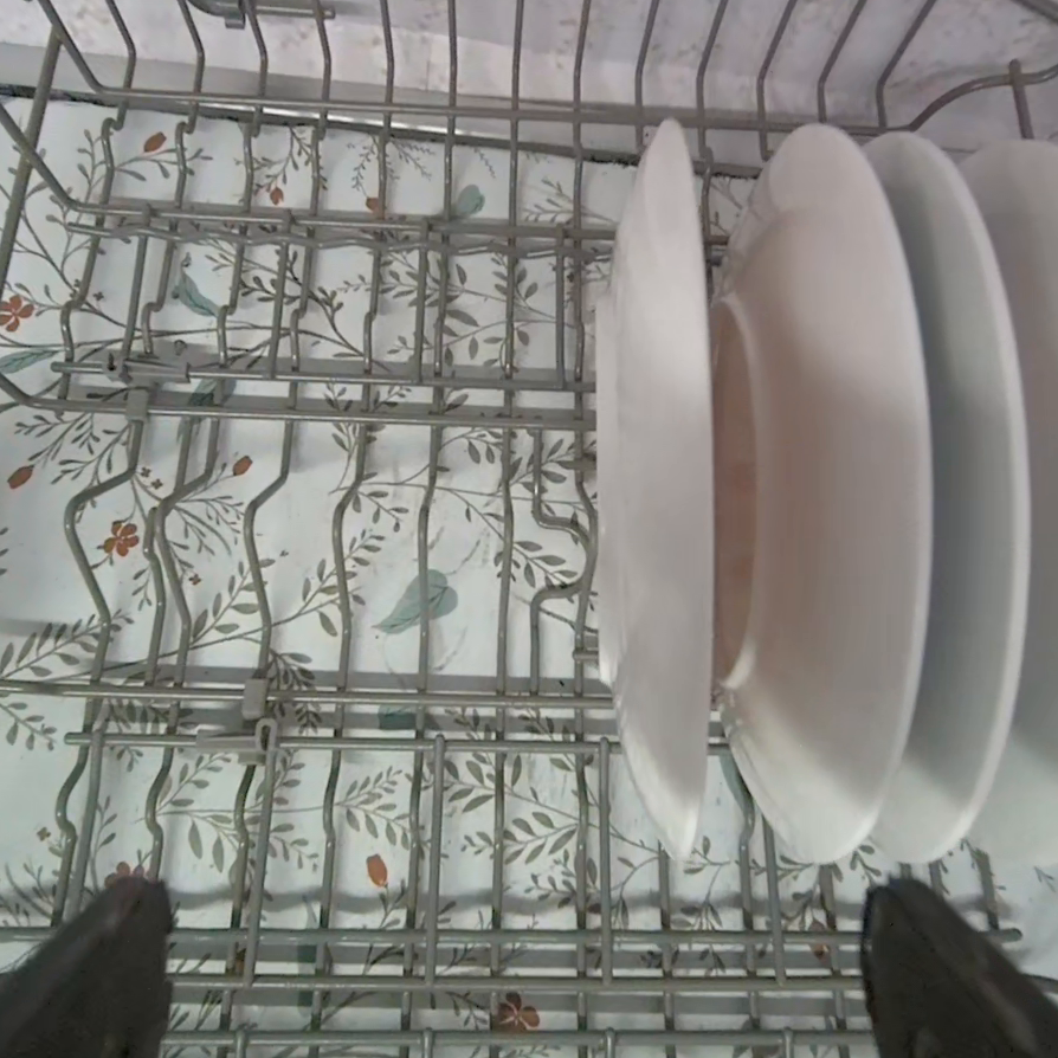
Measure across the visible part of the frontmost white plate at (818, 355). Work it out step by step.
Actual size ≈ 15.8 cm
Edge pixels: (819, 127), (825, 860)
Apparent size = √((825 − 819)² + (860 − 127)²) = 733 px
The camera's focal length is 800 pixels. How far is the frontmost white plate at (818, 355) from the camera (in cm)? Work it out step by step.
Distance from the camera = focal length × actual size ÷ apparent size = 800 × 15.8 ÷ 733 = 17.2 cm
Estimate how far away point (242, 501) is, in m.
0.310
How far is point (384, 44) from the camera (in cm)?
36.3
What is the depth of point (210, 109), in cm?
36.4
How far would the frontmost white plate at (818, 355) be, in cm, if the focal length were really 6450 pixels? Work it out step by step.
Distance from the camera = focal length × actual size ÷ apparent size = 6450 × 15.8 ÷ 733 = 139.0 cm
